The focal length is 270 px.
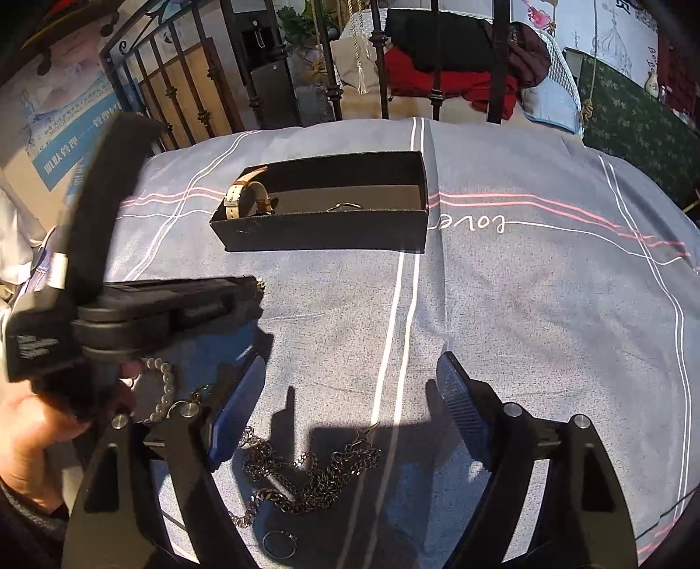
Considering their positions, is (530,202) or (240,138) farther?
(240,138)

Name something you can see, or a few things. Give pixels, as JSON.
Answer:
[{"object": "pearl bracelet", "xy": [168, 385]}, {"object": "dark chain necklace", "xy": [306, 477]}, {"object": "small ring", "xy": [280, 543]}]

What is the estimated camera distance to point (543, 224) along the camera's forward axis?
0.657 ft

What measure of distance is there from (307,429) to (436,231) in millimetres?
187

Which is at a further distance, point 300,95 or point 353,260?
point 300,95

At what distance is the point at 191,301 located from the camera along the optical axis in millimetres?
96

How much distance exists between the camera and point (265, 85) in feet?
3.040

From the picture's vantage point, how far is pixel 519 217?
210 millimetres

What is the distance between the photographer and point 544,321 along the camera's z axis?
0.155 meters

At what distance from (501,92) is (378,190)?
381mm

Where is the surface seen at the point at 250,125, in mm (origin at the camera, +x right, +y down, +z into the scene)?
(-316, -503, 714)

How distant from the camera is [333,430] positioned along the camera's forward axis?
0.144 meters

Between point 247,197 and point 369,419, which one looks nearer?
point 369,419

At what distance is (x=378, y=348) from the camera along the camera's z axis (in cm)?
17.5

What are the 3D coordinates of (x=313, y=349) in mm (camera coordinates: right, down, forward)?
(-24, 45, 180)

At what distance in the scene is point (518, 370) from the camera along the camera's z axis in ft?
0.449

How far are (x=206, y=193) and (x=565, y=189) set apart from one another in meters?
0.466

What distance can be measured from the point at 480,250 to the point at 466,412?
0.157m
